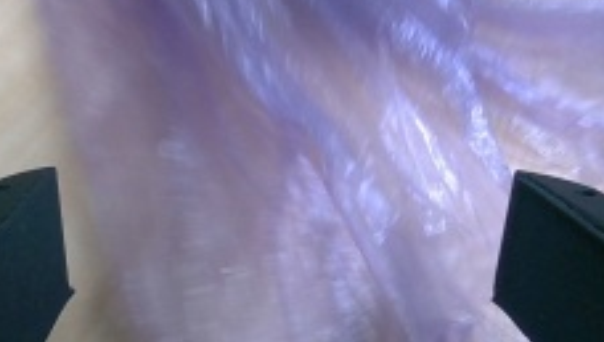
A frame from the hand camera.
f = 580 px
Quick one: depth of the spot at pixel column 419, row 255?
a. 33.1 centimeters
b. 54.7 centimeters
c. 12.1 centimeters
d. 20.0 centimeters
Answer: c
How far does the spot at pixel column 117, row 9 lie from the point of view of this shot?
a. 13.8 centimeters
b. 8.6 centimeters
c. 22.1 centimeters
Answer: a
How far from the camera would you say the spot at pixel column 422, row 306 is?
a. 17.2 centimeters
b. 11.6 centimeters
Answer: b
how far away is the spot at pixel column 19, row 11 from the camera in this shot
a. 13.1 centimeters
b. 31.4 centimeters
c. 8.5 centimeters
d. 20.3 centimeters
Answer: a
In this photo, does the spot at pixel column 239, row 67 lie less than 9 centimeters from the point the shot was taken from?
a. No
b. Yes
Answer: a
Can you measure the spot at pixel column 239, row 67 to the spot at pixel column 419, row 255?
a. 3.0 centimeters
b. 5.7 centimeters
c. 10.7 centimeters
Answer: b
